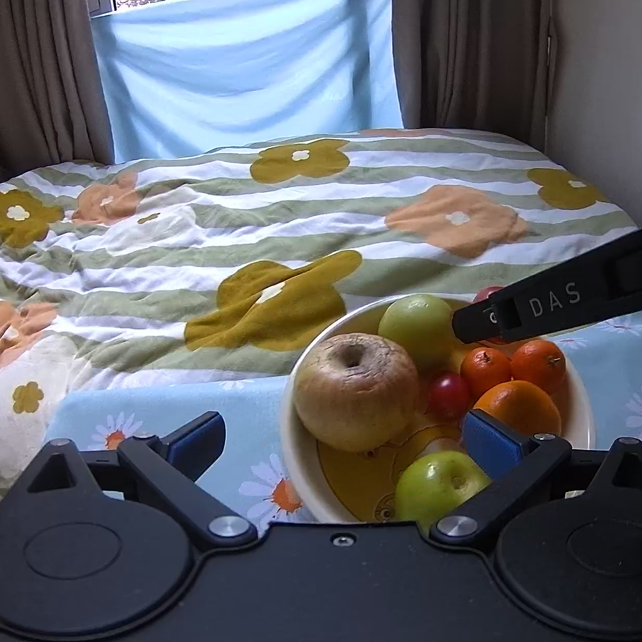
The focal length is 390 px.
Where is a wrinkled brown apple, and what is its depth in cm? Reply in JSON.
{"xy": [356, 387], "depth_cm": 20.2}
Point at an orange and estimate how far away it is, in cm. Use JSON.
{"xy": [526, 413], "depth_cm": 20.0}
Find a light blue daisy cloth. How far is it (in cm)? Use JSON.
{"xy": [141, 418], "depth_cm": 27.1}
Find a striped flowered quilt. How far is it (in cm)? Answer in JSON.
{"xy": [245, 227], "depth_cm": 79.9}
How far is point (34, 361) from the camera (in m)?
0.54
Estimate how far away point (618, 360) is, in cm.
27.8
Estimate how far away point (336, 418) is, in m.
0.20
